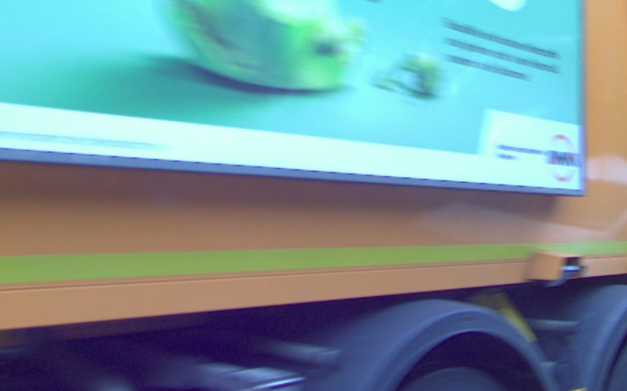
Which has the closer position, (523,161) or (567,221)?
(523,161)

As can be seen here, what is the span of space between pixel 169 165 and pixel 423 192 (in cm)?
84

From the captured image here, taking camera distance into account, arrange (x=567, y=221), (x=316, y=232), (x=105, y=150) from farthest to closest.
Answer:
(x=567, y=221)
(x=316, y=232)
(x=105, y=150)

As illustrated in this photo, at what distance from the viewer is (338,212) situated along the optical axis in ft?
6.60

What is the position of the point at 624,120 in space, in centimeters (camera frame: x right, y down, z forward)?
(129, -30, 308)

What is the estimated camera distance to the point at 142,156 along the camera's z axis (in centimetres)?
127

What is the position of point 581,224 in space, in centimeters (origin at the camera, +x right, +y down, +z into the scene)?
(104, 11, 288)

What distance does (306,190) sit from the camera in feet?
5.28

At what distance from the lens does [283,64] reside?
1.59 metres

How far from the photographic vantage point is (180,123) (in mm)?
1552

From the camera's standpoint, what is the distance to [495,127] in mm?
2205

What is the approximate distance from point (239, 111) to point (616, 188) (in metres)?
2.11

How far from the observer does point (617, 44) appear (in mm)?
3015

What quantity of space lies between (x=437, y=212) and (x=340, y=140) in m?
0.61

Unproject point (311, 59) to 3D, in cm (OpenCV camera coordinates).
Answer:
(0, -32, 180)

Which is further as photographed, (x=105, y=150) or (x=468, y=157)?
(x=468, y=157)

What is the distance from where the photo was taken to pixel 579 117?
2.70 meters

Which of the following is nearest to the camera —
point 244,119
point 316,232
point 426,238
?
point 244,119

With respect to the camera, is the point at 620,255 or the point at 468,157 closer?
the point at 468,157

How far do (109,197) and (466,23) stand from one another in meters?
1.15

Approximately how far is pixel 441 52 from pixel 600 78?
93 centimetres

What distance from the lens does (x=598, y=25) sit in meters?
2.80

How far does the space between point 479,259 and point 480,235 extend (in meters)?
0.09
